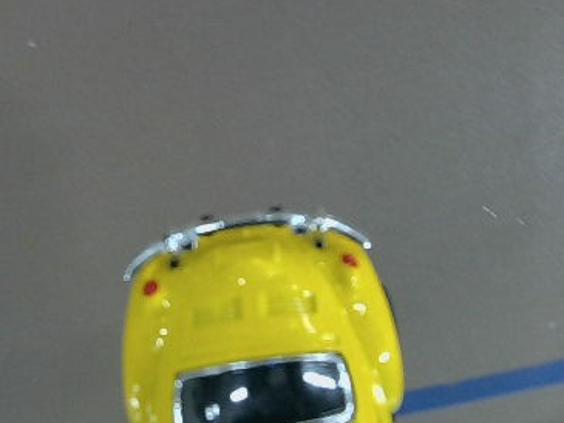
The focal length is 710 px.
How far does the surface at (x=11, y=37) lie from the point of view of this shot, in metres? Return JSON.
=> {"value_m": 0.220}
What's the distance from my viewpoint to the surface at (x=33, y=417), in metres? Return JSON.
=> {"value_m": 0.245}
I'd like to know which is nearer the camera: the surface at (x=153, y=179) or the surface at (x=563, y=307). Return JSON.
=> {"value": "surface at (x=153, y=179)"}
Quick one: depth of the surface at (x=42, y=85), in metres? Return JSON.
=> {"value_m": 0.224}
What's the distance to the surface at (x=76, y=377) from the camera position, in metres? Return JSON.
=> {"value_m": 0.245}
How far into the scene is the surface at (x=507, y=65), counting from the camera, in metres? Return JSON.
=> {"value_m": 0.255}
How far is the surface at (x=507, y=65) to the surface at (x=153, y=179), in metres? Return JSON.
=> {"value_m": 0.129}
